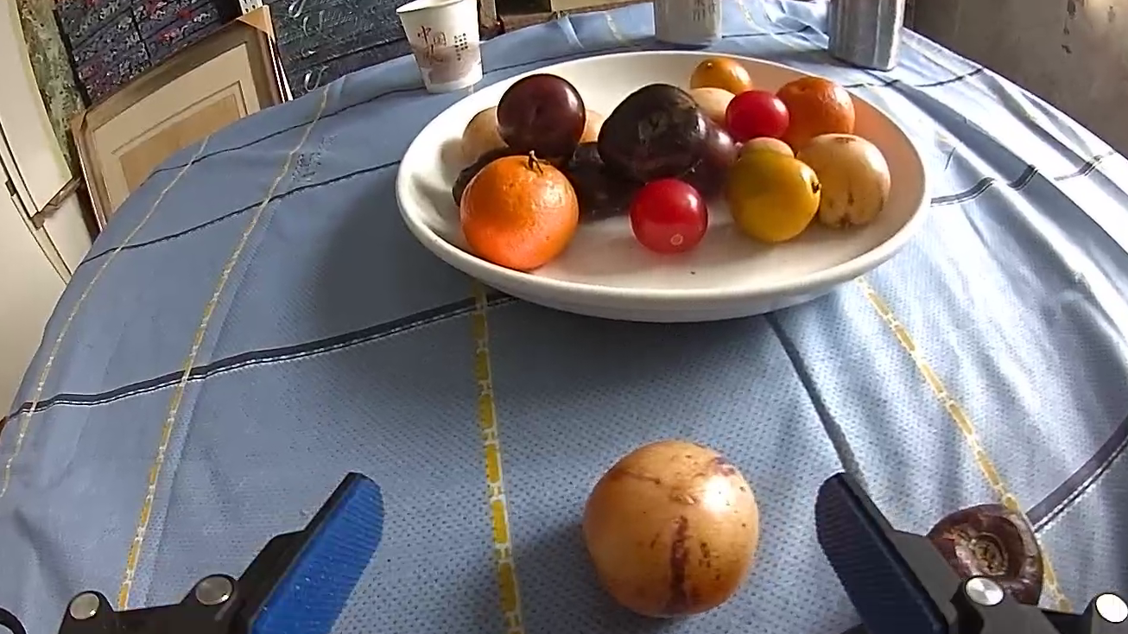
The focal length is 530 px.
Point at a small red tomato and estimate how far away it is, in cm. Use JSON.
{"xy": [669, 216], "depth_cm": 19.6}
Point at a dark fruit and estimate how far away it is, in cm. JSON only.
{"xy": [655, 130], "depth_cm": 20.2}
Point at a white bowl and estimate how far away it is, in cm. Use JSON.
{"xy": [750, 287], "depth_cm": 15.4}
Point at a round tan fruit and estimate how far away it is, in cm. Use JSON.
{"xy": [669, 524], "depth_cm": 10.6}
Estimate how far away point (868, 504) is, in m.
0.090
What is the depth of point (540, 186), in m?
0.191
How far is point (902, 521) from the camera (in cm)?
13.2
